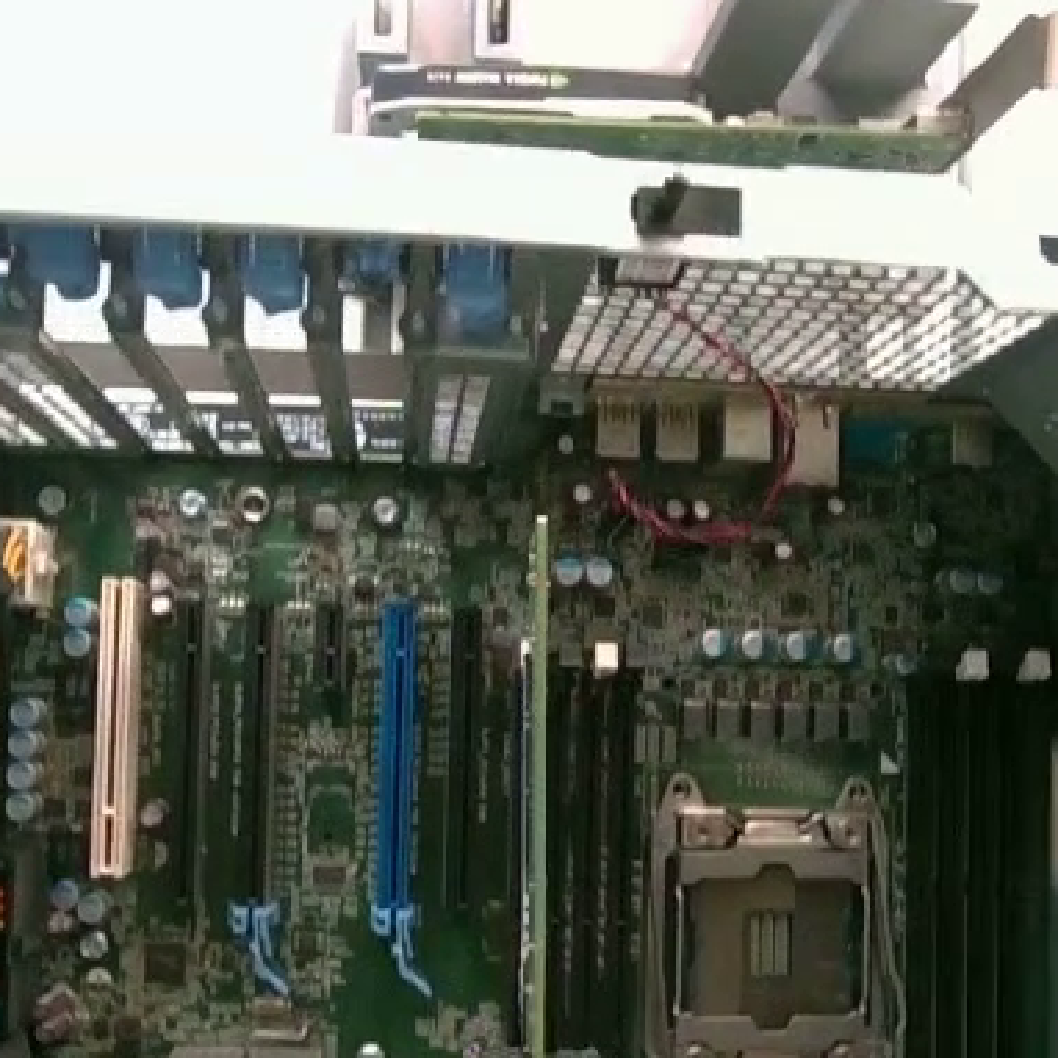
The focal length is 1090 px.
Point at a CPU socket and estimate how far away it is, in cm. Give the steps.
Location: (765, 998)
Opposite edges: (646, 941), (873, 941)
Span in the image = 873 - 646 = 227 px
Physical span: about 7.2 cm
Depth = focal length * physical span / span in the image = 1090 * 7.2 / 227 = 34.6 cm
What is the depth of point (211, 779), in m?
0.33
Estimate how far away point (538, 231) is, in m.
0.19
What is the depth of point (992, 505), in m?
0.35
